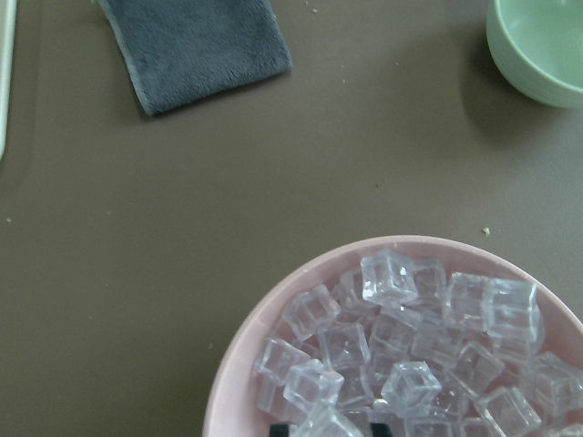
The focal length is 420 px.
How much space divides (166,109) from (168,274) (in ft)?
0.42

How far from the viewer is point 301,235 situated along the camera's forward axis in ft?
1.03

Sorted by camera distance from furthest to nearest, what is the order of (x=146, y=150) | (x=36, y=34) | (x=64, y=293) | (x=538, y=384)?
(x=36, y=34), (x=146, y=150), (x=64, y=293), (x=538, y=384)

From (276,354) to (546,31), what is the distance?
0.33 metres

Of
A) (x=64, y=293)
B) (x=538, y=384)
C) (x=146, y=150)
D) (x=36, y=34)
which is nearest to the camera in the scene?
(x=538, y=384)

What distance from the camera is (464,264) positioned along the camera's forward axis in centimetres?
22.3

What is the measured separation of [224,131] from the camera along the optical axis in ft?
1.08

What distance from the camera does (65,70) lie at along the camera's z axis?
0.34m

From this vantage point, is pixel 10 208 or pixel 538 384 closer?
pixel 538 384

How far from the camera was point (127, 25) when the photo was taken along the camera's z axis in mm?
341

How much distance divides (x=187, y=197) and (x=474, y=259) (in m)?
0.20

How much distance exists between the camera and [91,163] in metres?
0.33

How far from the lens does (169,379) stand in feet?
0.95

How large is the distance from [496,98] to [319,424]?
28.4 centimetres

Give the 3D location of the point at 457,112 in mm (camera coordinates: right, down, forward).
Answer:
(131, -83, 334)

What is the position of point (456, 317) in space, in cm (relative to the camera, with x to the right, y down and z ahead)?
(8.9, 5.4, 22.9)

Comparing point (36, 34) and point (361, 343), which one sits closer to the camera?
point (361, 343)

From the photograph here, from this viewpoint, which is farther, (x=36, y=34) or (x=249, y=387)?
(x=36, y=34)

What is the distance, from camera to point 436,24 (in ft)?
1.15

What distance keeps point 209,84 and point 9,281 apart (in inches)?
8.18

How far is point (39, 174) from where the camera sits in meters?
0.32

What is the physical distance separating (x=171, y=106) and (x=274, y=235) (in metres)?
0.13

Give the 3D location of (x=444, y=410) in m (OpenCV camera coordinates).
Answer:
(0.087, 0.110, 0.240)
